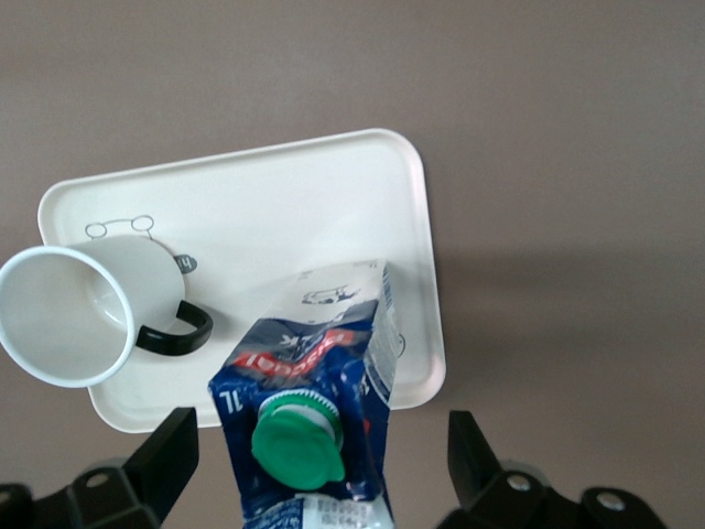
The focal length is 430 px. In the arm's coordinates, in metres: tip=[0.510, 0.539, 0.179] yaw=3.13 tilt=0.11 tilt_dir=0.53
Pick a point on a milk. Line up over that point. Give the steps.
Milk: pixel (314, 407)
Spot straight below the gripper: (327, 421)
Gap right in the image ≈ -0.002 m
Gap up in the image ≈ 0.012 m
Image right, in the arm's axes = (cos(yaw), sin(yaw)) = (cos(3.13), sin(3.13)) = (-1.000, 0.012)
Image up, in the arm's axes = (-sin(yaw), cos(yaw)) = (-0.012, -1.000)
Move = gap right × image right + gap up × image up = -0.002 × (-1.000, 0.012) + 0.012 × (-0.012, -1.000) = (0.002, -0.012) m
Goal = tip + move = (0.510, 0.539) + (0.002, -0.012) = (0.512, 0.527) m
Length of the move = √(0.002² + (-0.012)²) = 0.012 m
Lined up already (within 0.02 m)? 0.012 < 0.02, so yes
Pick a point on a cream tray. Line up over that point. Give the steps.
Cream tray: pixel (277, 204)
Spot straight below the gripper: (327, 421)
Gap right in the image ≈ -0.065 m
Gap up in the image ≈ 0.077 m
Image right, in the arm's axes = (cos(yaw), sin(yaw)) = (cos(3.13), sin(3.13)) = (-1.000, 0.012)
Image up, in the arm's axes = (-sin(yaw), cos(yaw)) = (-0.012, -1.000)
Move = gap right × image right + gap up × image up = -0.065 × (-1.000, 0.012) + 0.077 × (-0.012, -1.000) = (0.064, -0.078) m
Goal = tip + move = (0.510, 0.539) + (0.064, -0.078) = (0.574, 0.461) m
Length of the move = √(0.064² + (-0.078)²) = 0.101 m
Lined up already (within 0.02 m)? 0.101 ≥ 0.02, so no
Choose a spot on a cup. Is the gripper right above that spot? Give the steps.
Cup: pixel (69, 315)
Spot straight below the gripper: (327, 421)
Gap right in the image ≈ -0.223 m
Gap up in the image ≈ -0.006 m (measured in the arm's xy plane; from this camera angle, the point appears above the landing spot)
Image right, in the arm's axes = (cos(yaw), sin(yaw)) = (cos(3.13), sin(3.13)) = (-1.000, 0.012)
Image up, in the arm's axes = (-sin(yaw), cos(yaw)) = (-0.012, -1.000)
Move = gap right × image right + gap up × image up = -0.223 × (-1.000, 0.012) + (-0.006) × (-0.012, -1.000) = (0.223, 0.003) m
Goal = tip + move = (0.510, 0.539) + (0.223, 0.003) = (0.733, 0.542) m
Length of the move = √(0.223² + 0.003²) = 0.223 m
Lined up (within 0.02 m)? 0.223 ≥ 0.02, so no
